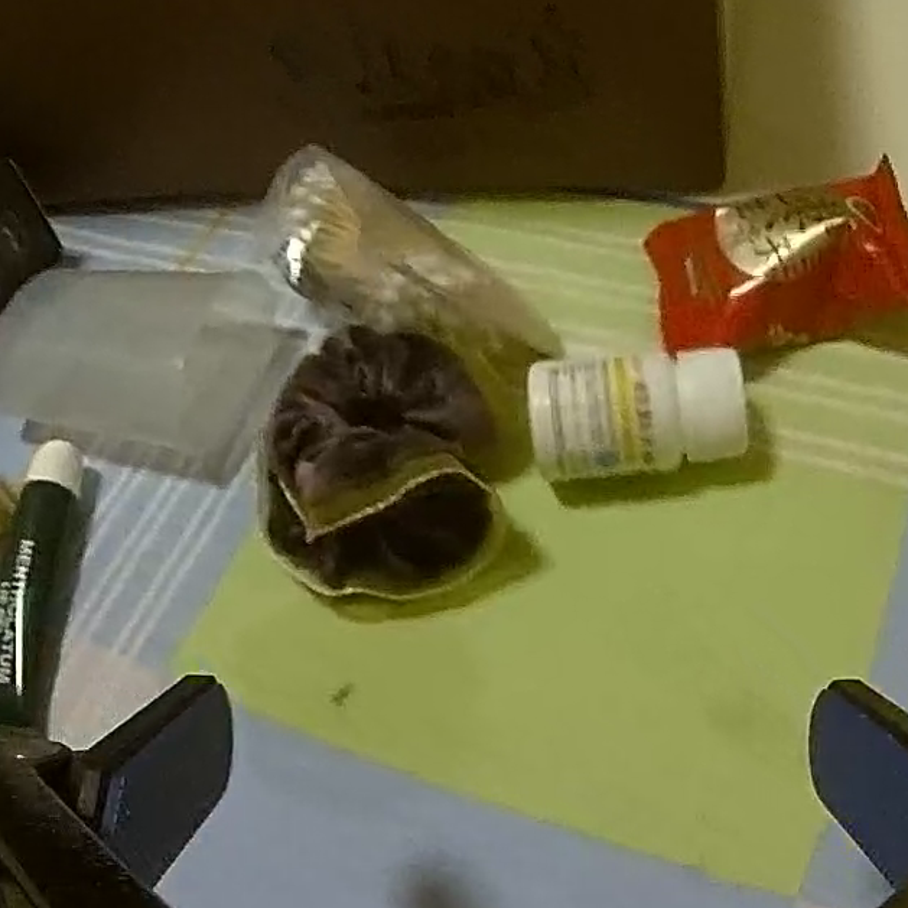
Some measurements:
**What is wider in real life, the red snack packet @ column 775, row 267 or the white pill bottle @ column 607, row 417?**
red snack packet

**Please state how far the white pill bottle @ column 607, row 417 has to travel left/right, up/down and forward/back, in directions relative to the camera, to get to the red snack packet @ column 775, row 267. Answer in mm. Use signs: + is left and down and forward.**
-42, -36, 17

